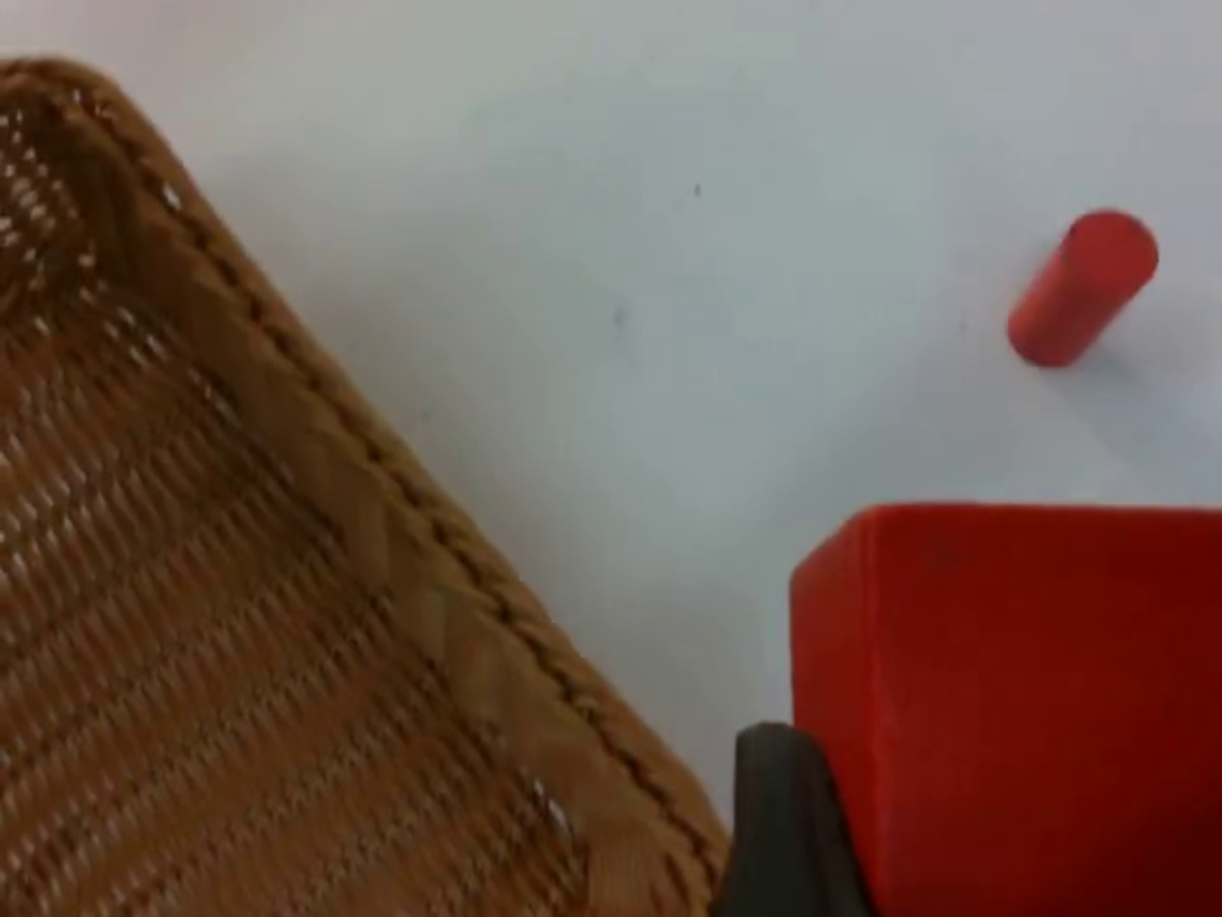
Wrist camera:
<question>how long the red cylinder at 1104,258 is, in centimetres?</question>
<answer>6.3</answer>
